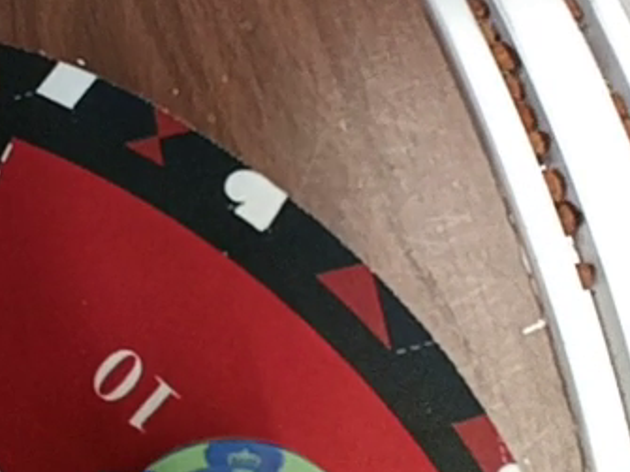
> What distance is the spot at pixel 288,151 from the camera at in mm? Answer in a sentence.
The depth of the spot at pixel 288,151 is 153 mm.
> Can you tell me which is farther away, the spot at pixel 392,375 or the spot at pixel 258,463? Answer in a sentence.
Given the spot at pixel 392,375 and the spot at pixel 258,463, the farther one from the lens is the spot at pixel 392,375.
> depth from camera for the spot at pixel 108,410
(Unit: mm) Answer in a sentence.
The camera depth at the spot at pixel 108,410 is 139 mm.
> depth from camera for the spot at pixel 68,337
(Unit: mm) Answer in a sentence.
The distance between the lens and the spot at pixel 68,337 is 141 mm.
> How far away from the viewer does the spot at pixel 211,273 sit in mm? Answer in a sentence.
The distance between the lens and the spot at pixel 211,273 is 145 mm.
